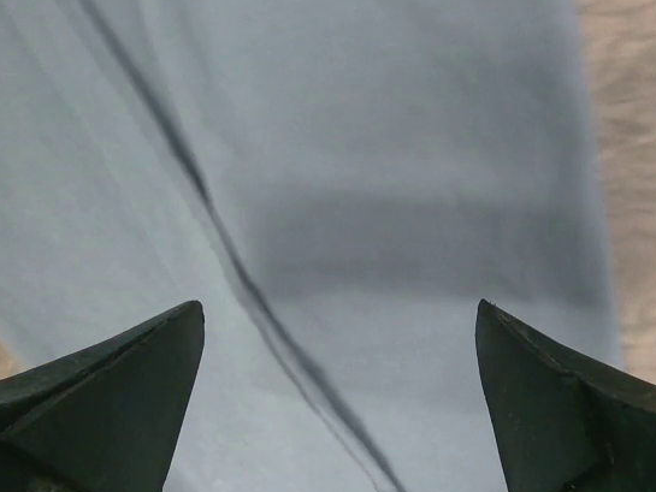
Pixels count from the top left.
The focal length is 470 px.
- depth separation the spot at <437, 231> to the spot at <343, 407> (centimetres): 3.5
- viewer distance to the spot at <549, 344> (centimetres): 10.2
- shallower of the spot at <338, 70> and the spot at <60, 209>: spot at <338, 70>
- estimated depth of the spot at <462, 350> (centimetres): 20.1
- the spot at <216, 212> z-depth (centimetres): 18.4
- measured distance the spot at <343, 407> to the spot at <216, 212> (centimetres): 10.6
